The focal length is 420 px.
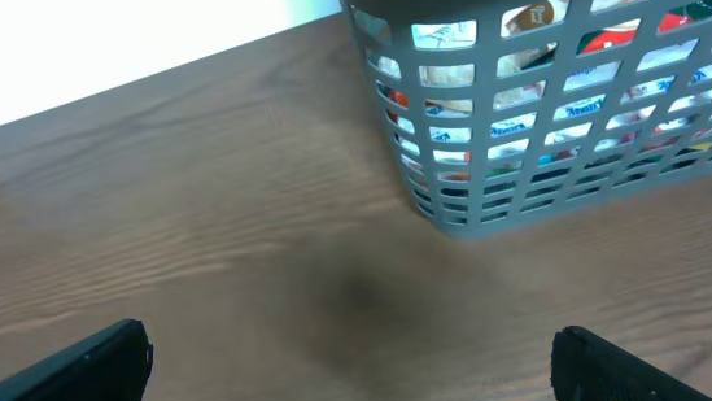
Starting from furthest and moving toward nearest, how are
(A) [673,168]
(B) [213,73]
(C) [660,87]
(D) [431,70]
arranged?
(B) [213,73]
(A) [673,168]
(C) [660,87]
(D) [431,70]

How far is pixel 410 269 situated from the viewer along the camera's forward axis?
0.37 meters

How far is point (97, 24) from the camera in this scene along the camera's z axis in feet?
1.77

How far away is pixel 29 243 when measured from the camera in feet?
1.53

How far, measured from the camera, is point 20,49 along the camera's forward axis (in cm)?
53.9

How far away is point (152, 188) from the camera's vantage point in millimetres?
478

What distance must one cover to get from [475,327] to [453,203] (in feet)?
0.34

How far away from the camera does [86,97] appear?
602 millimetres

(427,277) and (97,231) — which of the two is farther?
(97,231)

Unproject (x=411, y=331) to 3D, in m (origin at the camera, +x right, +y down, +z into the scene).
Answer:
(0.045, 0.105, 0.339)

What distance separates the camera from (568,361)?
8.8 centimetres

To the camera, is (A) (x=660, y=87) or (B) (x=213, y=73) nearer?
(A) (x=660, y=87)

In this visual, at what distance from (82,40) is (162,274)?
36.3cm

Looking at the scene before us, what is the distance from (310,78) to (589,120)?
1.216ft

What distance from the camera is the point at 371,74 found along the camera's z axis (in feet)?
0.73

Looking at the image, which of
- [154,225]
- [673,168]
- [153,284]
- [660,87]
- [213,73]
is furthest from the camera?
[213,73]

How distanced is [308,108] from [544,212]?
0.949ft

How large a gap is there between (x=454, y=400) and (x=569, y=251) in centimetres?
15.5

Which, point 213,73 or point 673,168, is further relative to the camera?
point 213,73

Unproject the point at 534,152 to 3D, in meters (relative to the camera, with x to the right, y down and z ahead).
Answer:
(0.107, -0.029, 0.252)

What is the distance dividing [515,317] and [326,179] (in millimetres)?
220

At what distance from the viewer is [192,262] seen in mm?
412

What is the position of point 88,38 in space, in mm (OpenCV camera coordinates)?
(-356, -216, 549)
